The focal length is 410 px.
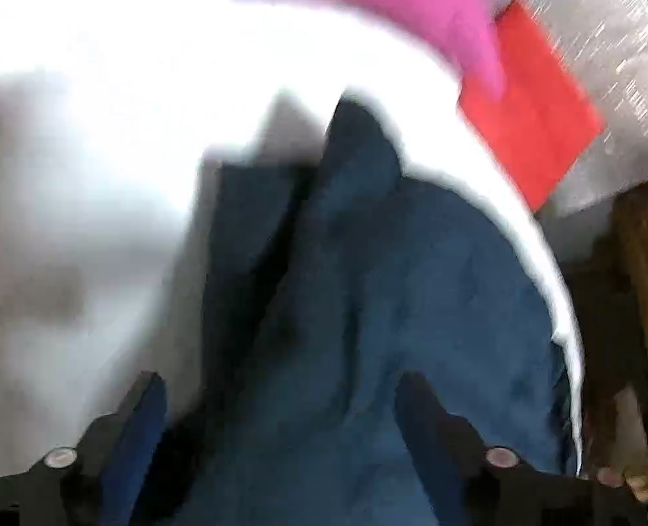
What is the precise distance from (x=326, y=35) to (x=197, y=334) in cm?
38.9

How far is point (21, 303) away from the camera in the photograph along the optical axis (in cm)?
14.7

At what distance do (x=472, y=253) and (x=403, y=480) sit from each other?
18.3 cm

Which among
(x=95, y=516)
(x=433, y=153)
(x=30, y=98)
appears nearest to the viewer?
(x=95, y=516)

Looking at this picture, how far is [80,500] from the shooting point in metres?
0.058

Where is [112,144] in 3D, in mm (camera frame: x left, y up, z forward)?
(120, 69, 204)

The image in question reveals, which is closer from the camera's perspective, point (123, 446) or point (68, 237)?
point (123, 446)

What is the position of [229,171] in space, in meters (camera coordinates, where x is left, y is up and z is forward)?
(0.056, 0.055, 0.235)

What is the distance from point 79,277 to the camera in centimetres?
17.1

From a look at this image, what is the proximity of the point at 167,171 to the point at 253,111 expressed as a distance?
0.100 metres

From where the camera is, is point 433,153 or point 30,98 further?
point 433,153

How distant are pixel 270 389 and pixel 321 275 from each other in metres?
0.063

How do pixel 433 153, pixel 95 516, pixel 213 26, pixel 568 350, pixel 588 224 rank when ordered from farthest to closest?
pixel 588 224
pixel 568 350
pixel 433 153
pixel 213 26
pixel 95 516

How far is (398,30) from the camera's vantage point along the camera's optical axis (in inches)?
18.79

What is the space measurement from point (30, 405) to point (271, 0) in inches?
17.93

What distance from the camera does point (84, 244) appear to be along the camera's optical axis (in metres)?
0.178

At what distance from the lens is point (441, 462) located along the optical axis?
80 millimetres

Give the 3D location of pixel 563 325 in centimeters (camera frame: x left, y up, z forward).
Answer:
(-52.3, -12.8, 76.1)

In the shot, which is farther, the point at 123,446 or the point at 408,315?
the point at 408,315

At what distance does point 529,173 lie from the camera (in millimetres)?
839

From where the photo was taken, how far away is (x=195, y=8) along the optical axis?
0.303 metres

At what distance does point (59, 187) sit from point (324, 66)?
12.34 inches

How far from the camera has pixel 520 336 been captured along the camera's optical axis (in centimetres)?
31.8
